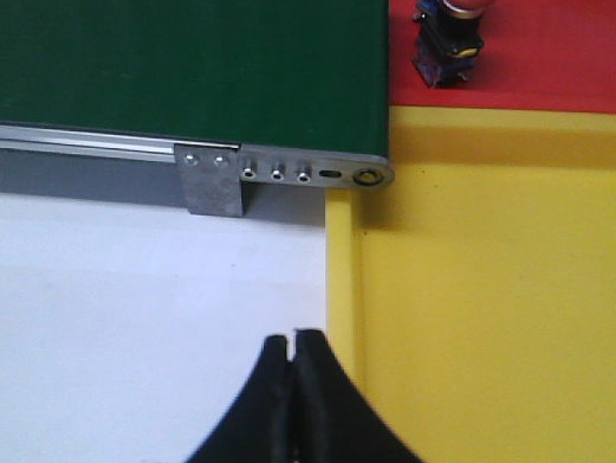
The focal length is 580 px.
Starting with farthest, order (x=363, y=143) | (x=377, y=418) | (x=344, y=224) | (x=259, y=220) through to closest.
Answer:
(x=259, y=220) → (x=344, y=224) → (x=363, y=143) → (x=377, y=418)

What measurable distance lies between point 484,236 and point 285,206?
0.121 metres

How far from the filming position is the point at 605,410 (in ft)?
1.024

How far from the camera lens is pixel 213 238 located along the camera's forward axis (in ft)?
1.141

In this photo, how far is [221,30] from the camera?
32.9 centimetres

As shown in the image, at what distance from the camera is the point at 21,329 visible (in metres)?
0.315

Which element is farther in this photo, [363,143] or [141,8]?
[141,8]

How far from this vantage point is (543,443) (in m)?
0.303

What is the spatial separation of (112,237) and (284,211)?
0.104 metres

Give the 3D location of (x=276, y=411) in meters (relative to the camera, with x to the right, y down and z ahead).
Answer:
(-0.005, 0.026, 0.084)

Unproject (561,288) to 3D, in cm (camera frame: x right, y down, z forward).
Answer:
(14.5, 3.2, 34.2)

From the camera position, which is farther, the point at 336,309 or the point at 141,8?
the point at 141,8

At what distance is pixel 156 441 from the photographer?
294mm

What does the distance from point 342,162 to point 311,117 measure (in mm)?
31

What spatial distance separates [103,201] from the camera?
0.354 metres

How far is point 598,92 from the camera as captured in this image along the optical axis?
0.415 meters

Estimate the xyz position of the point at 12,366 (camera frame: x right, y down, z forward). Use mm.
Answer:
(-156, 71, 306)

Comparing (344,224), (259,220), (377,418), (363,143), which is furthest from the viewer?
(259,220)

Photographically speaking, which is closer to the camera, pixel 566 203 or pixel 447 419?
pixel 447 419

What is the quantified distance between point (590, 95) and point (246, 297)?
28.0cm

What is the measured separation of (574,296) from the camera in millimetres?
340

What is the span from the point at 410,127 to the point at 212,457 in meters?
0.309

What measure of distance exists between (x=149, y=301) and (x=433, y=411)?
0.540ft
